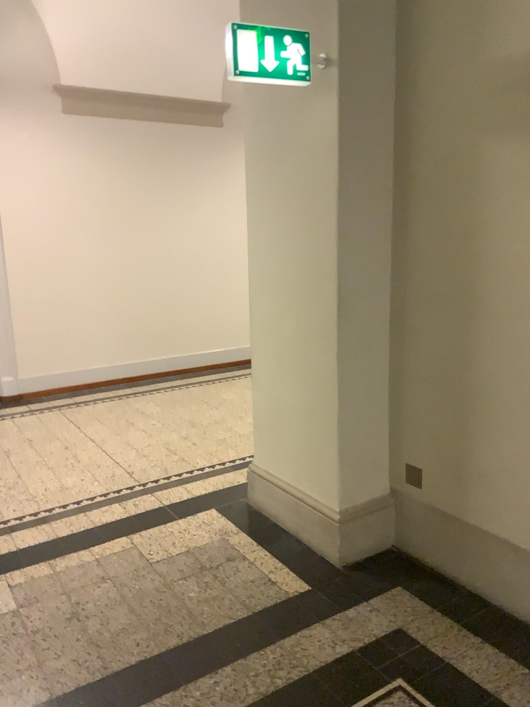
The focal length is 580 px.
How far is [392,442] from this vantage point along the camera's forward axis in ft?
9.45

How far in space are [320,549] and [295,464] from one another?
44cm

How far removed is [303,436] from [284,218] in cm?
109

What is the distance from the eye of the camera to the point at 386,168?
259cm

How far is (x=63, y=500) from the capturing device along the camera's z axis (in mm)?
3510

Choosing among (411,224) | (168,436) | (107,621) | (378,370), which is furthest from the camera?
(168,436)

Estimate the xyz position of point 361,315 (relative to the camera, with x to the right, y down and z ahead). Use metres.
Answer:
(0.45, -0.14, 2.66)

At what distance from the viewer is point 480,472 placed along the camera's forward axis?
2451mm

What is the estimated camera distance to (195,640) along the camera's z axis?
2.24 m

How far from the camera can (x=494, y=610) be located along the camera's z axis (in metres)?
2.37

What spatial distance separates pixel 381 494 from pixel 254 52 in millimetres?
2079

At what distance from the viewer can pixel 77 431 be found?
464 centimetres

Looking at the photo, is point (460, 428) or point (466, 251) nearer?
point (466, 251)

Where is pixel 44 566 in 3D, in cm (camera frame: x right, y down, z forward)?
(-106, 106, 281)

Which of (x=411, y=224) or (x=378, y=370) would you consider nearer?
(x=411, y=224)

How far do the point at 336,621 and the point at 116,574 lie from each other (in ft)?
3.44

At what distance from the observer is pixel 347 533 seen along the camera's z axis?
2.74m

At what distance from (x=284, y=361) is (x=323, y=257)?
0.64m

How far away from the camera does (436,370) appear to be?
8.49 feet

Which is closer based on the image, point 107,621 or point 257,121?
point 107,621

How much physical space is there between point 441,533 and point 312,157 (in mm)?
1795

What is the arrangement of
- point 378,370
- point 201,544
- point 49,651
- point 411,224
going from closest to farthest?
point 49,651 < point 411,224 < point 378,370 < point 201,544

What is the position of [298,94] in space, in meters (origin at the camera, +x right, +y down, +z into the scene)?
(0.16, -1.16, 2.68)
